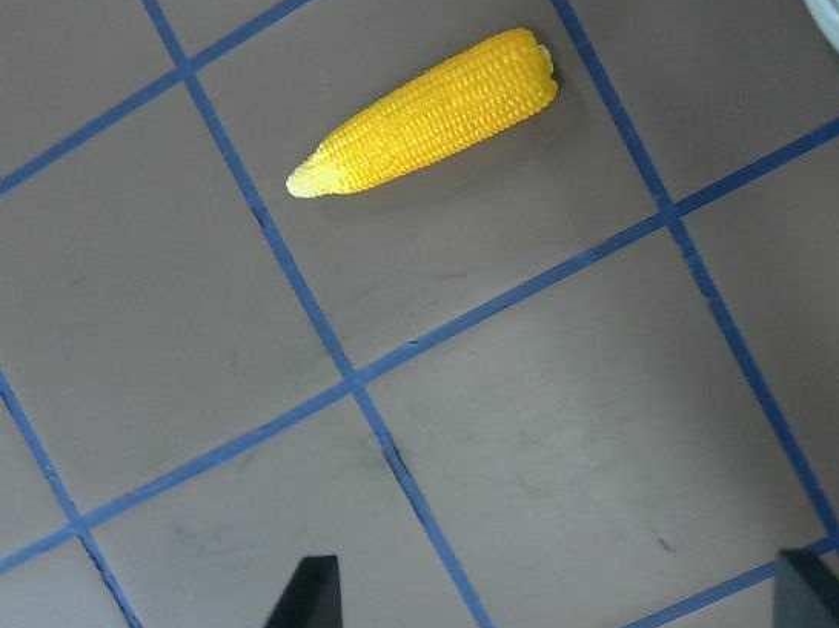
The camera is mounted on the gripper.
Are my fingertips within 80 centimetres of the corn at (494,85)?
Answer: Yep.
